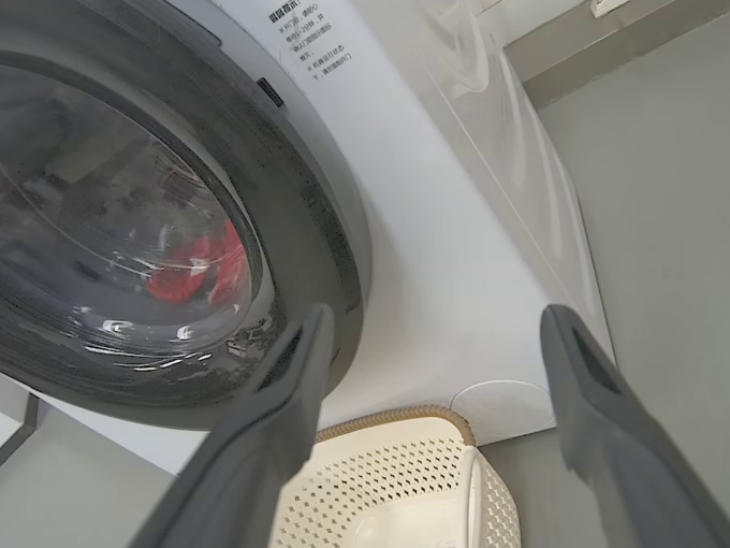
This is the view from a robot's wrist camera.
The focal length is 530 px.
[INFO] camera depth of the surface at (453, 101): 0.405 m
[INFO] camera-to-surface at (541, 283) distance: 0.430 m
[INFO] depth to the surface at (455, 116): 0.394 m
[INFO] depth of the surface at (388, 2): 0.363 m
[INFO] lens-to-surface at (494, 107) distance: 0.524 m
